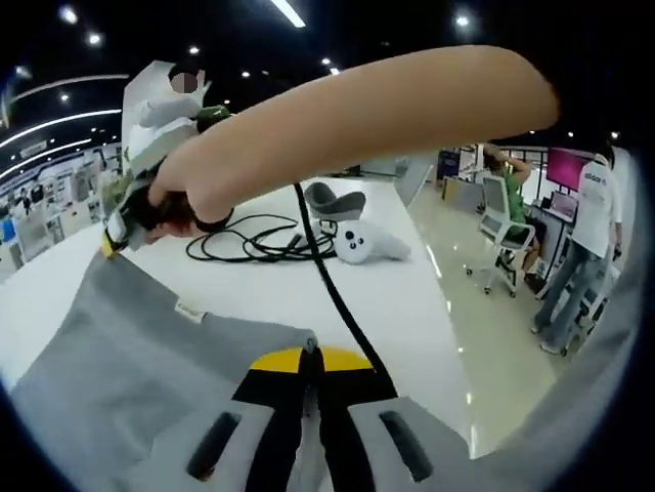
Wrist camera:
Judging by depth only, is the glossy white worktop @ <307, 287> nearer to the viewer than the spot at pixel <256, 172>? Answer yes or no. No
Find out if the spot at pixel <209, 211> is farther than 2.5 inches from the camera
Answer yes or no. Yes
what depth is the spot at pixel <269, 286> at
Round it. It's 0.29 meters away.
